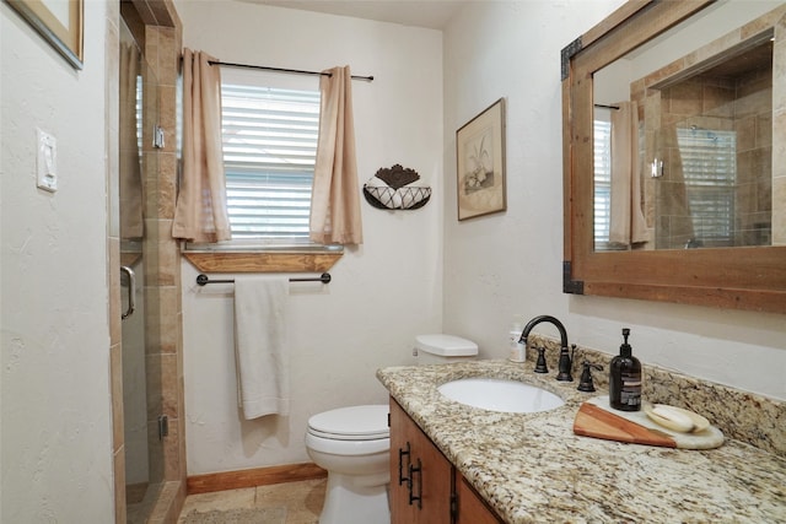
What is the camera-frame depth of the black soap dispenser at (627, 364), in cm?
93.4
